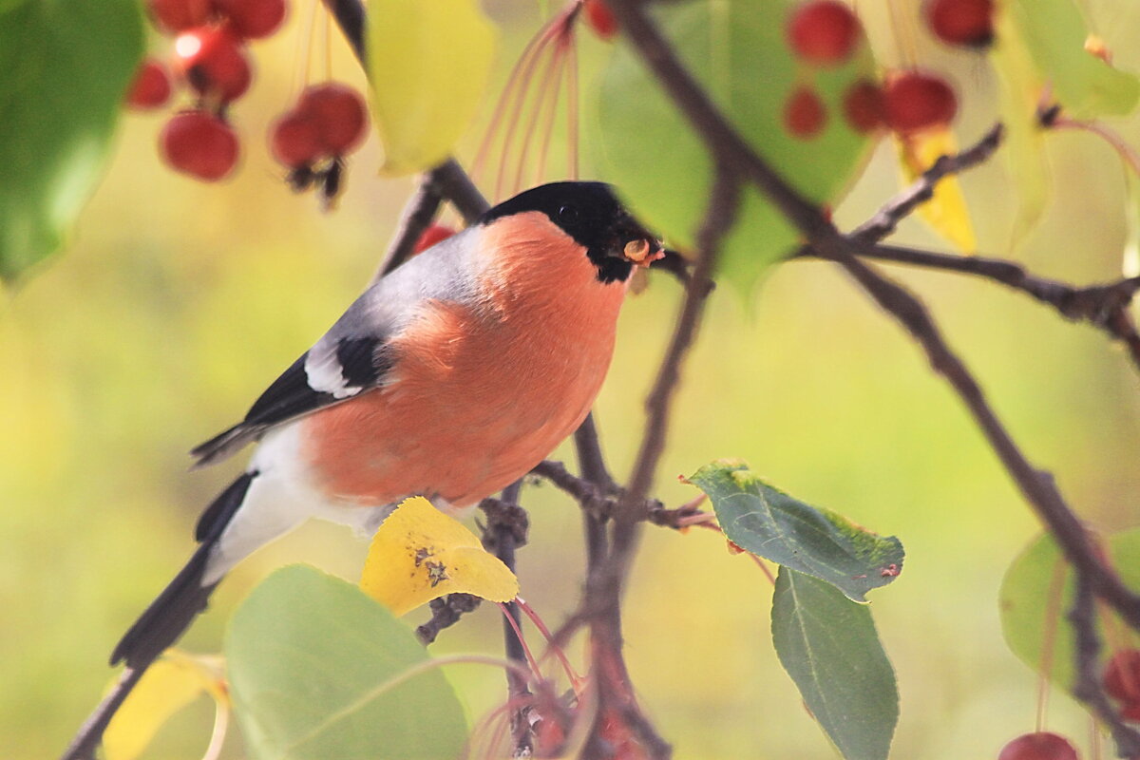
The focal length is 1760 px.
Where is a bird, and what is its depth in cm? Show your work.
Position in the image: (421, 387)
Edge pixels: (110, 660), (635, 222)
Size in the image = sqrt((635 - 110)^2 + (660 - 222)^2) = 684 px
True size ≈ 16.9 cm
Depth = focal length * true size / size in the image = 1760 * 16.9 / 684 = 43.5 cm
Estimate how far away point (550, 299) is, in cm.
43.3
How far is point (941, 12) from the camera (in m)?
0.299
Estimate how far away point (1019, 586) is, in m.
0.353
